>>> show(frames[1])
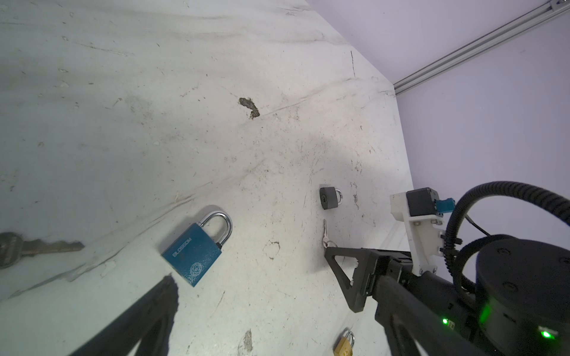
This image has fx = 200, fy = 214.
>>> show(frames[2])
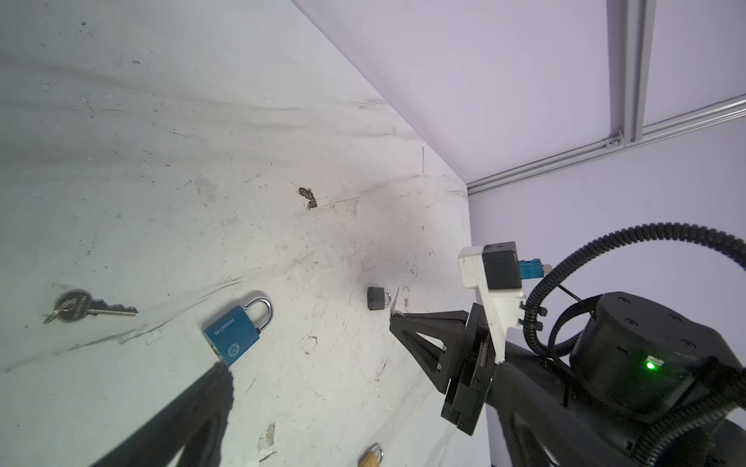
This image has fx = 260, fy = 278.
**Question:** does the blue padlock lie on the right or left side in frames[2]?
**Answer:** Left

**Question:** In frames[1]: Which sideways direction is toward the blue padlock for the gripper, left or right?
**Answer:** Left

